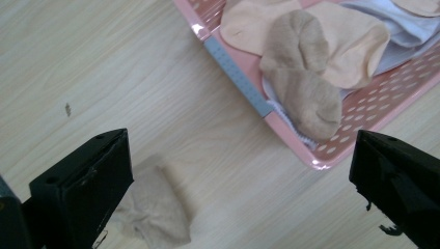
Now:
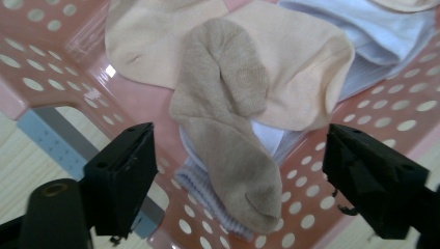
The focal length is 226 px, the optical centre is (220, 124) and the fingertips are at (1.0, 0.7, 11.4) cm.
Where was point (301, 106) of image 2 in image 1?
[350, 71]
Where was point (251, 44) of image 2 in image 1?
[320, 26]
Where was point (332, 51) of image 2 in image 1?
[374, 36]
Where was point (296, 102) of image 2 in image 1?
[347, 68]
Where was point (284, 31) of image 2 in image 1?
[342, 21]
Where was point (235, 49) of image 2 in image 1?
[309, 29]
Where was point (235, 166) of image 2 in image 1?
[311, 92]
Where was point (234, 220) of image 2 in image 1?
[303, 135]
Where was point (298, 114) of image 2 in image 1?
[347, 76]
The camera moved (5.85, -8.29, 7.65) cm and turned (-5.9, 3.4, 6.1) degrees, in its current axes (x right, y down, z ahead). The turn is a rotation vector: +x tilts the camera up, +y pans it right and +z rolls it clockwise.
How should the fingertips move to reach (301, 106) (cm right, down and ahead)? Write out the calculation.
Match in image 1: (350, 71)
Lens distortion: small
Corrected for the turn = (350, 71) rotated by (5.9, -3.4, -6.1) degrees = (329, 35)
Shift in y = 35 - 106 = -71 px
Pixels from centre = 35 - 124 = -89 px
Depth = (focal length * move down - pixels from centre * move ahead) / shift = (226 * (-8.29) - (-89) * 7.65) / (-71) = (-1873.54 - (-680.85)) / (-71) = -1192.69 / (-71) = 16.8 cm
Right of the camera = (x - centre x) * depth / focal length = (301 - 220) * 16.8 / 226 = 6.0 cm
Down from the camera = (y - centre y) * depth / focal length = (106 - 124) * 16.8 / 226 = -1.3 cm
From the fingertips = (right, down, depth) - fingertips = (6.0, -1.3, 16.8) - (1.0, 0.7, 11.4) = (5.0, -2.0, 5.4) cm
Would closing now pinch that exact spot? no
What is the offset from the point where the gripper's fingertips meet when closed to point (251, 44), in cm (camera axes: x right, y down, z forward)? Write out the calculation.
Match in image 1: (320, 26)
Lens distortion: small
Corrected for the turn = (320, 26) rotated by (5.9, -3.4, -6.1) degrees = (297, -10)
Shift in y = -10 - 44 = -54 px
Pixels from centre = -10 - 124 = -134 px
Depth = (focal length * move down - pixels from centre * move ahead) / shift = (226 * (-8.29) - (-134) * 7.65) / (-54) = (-1873.54 - (-1025.1)) / (-54) = -848.44 / (-54) = 15.7 cm
Right of the camera = (x - centre x) * depth / focal length = (251 - 220) * 15.7 / 226 = 2.2 cm
Down from the camera = (y - centre y) * depth / focal length = (44 - 124) * 15.7 / 226 = -5.6 cm
From the fingertips = (right, down, depth) - fingertips = (2.2, -5.6, 15.7) - (1.0, 0.7, 11.4) = (1.2, -6.3, 4.3) cm
Would closing now pinch that exact spot? no
